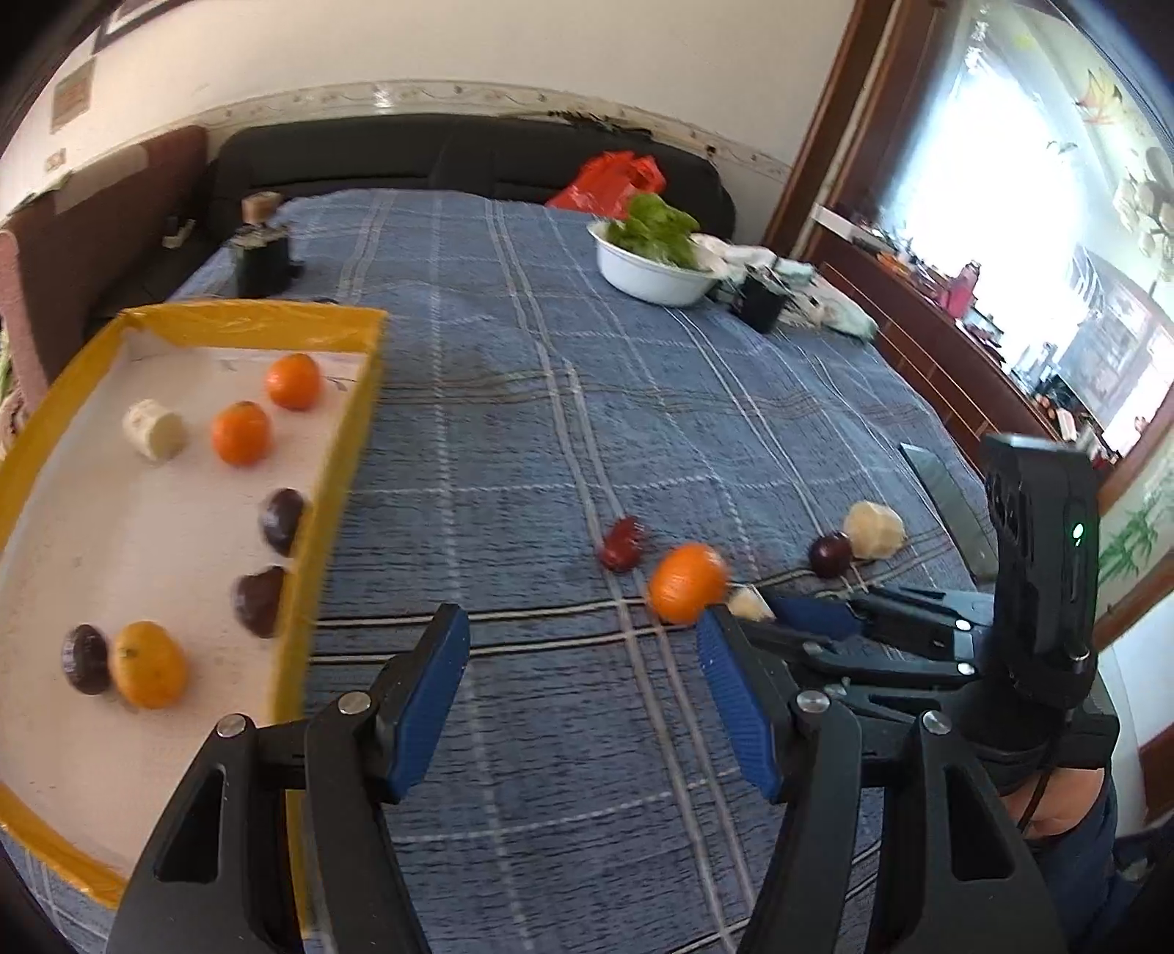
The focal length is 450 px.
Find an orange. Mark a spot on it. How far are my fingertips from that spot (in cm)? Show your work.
Where the fingertips would meet: pixel (583, 612), depth ≈ 13.1 cm
Orange: pixel (690, 577), depth ≈ 18.2 cm
Forward = object depth − fingertip depth = 18.2 − 13.1 = 5.1 cm
Right of the fingertips ≈ 4.5 cm
Down from the fingertips ≈ 0.0 cm
Distance = √(forward² + right² + down²) = √(5.1² + 4.5² + 0.0²) = 6.8 cm
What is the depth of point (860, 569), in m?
0.253
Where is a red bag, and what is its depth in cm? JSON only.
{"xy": [609, 180], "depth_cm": 93.3}
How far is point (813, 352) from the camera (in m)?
0.452
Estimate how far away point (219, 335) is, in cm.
22.1
